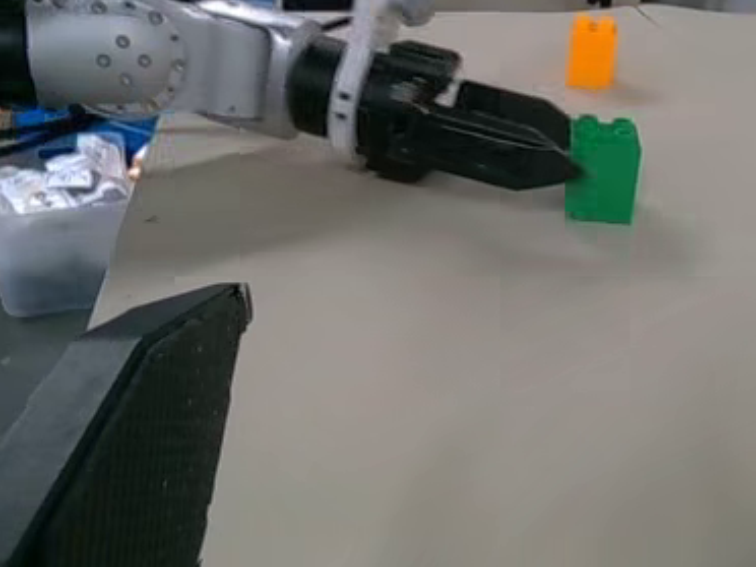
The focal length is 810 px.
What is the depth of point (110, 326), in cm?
8.0
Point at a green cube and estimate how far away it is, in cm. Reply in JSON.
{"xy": [606, 147], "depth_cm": 34.6}
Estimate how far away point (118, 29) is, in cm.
33.9
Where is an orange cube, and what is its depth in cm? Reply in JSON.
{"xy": [592, 61], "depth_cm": 53.7}
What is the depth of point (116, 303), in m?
0.289
